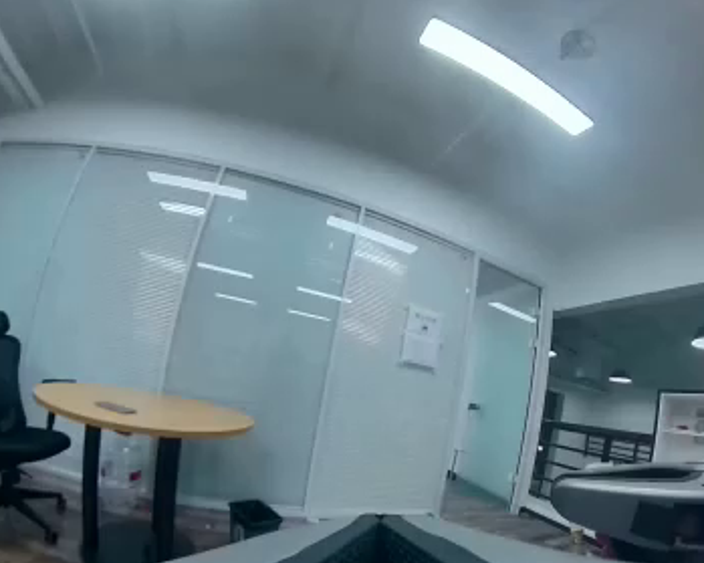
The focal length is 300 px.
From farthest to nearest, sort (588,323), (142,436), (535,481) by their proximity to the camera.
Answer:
(588,323) → (535,481) → (142,436)

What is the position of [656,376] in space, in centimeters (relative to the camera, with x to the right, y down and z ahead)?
(420.2, 102.6, 292.5)

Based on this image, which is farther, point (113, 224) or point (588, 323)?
point (588, 323)

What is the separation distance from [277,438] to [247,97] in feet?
8.784

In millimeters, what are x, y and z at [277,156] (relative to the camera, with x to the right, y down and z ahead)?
(-575, -984, 2400)

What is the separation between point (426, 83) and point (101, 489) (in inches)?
148.94

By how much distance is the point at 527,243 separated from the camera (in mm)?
2962

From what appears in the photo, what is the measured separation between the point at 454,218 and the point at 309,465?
2.378 m

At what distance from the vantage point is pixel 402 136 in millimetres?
2762

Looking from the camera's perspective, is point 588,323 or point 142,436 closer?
point 142,436

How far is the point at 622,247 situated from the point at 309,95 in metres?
3.068

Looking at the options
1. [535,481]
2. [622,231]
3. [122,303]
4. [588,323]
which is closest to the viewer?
[122,303]

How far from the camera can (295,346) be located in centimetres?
203.2

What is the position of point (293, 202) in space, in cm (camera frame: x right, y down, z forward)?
(-43.0, -58.9, 231.7)

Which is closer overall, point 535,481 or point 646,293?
point 646,293

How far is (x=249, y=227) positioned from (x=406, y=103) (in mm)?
1838

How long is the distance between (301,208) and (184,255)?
0.881m

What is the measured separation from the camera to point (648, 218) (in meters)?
2.079

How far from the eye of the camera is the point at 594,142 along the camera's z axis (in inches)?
89.65

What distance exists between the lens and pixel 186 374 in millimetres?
1789

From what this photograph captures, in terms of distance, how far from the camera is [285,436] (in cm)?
183.9

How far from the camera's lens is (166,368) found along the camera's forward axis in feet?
5.774

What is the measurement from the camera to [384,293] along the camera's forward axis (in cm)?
232.2
